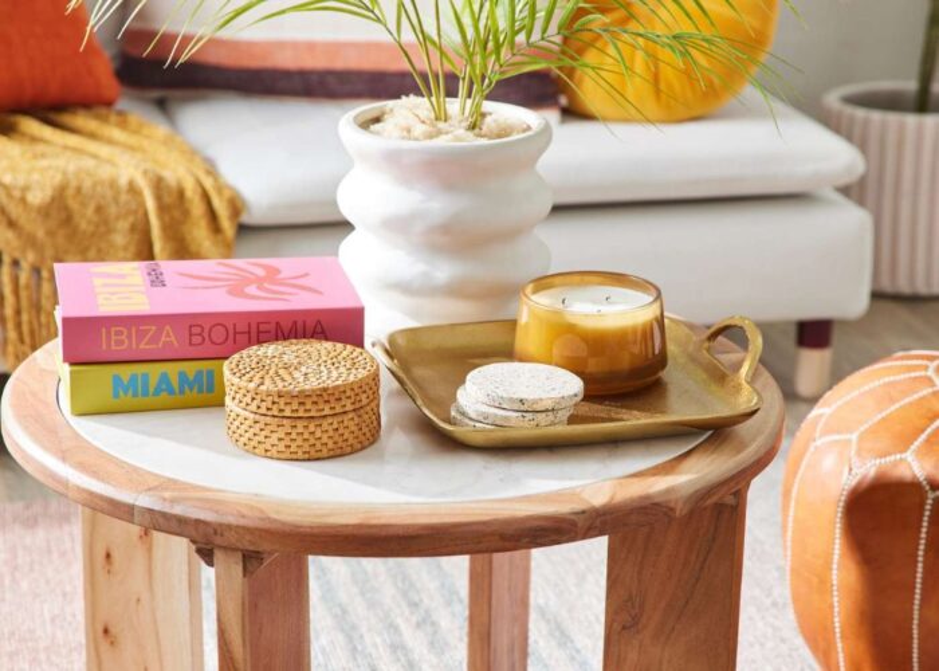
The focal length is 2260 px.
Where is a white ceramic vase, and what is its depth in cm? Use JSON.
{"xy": [442, 223], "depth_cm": 230.7}
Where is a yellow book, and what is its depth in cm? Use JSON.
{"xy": [142, 385], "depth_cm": 223.6}
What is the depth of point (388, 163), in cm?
230.6
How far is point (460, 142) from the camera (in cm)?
230.1
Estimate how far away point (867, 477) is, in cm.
259.4
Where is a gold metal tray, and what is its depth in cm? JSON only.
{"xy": [592, 416], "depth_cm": 221.9}
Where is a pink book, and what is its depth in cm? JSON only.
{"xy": [200, 306], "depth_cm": 225.1}
